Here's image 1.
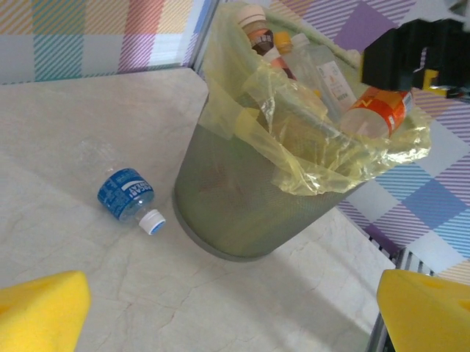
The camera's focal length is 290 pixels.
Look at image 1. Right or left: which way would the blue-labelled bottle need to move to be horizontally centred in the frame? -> Right
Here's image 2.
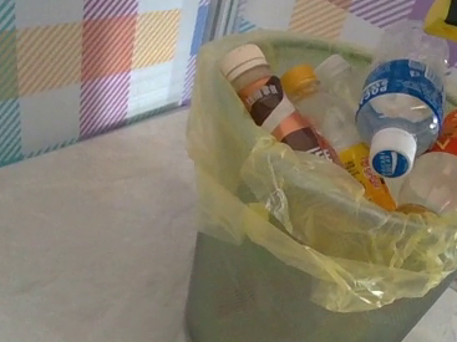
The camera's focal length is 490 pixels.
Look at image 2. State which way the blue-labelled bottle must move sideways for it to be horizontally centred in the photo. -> Left
